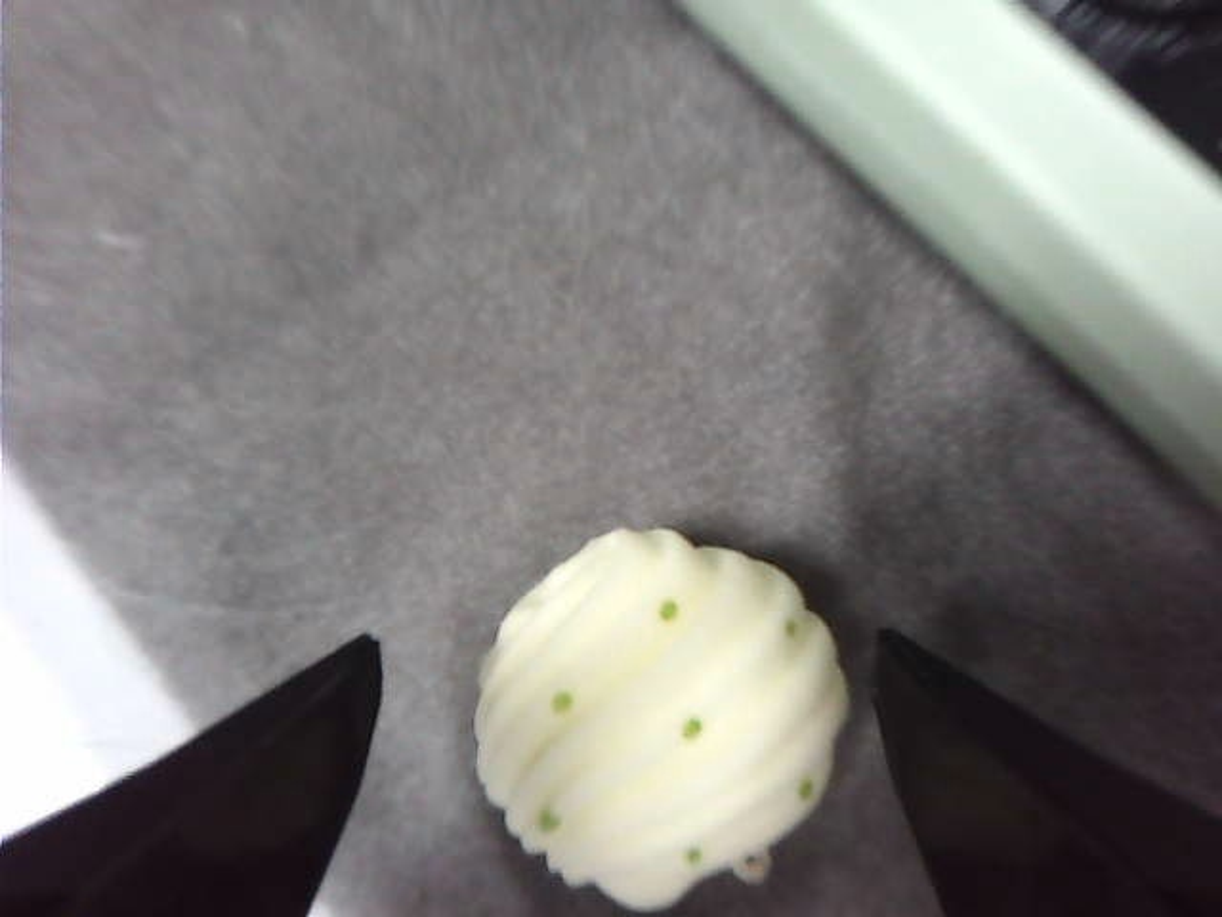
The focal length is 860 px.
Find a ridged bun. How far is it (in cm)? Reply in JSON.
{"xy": [659, 717], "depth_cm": 11.6}
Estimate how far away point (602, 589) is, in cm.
12.4
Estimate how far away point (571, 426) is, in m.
0.16
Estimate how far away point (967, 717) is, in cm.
9.4
